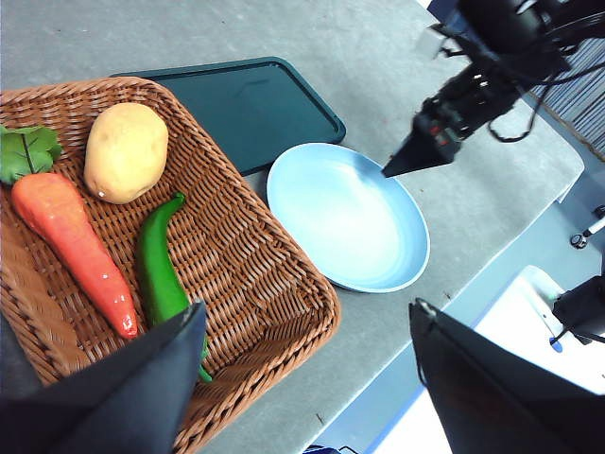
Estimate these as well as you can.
Would a gripper entering from the left border of the photo reach the pepper at x=164, y=280 sooner than one entering from the right border?
Yes

Would tapping the carrot from the right move it closer to the middle of the image?
No

After a horizontal flip of this frame, like a selfie preview, where would the carrot appear: right or left?
Right

